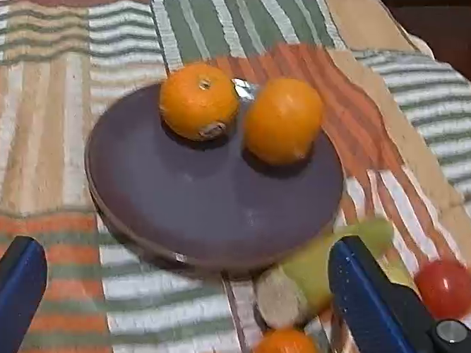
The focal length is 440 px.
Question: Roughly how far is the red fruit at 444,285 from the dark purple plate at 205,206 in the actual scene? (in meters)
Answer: Close to 0.173 m.

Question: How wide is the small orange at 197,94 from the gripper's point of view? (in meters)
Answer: About 0.061 m, judging by the image.

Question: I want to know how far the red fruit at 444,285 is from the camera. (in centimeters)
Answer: I'd estimate 23.0 cm.

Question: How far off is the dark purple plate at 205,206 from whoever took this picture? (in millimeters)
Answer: Roughly 300 mm.

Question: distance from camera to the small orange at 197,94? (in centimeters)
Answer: Close to 32.8 cm.

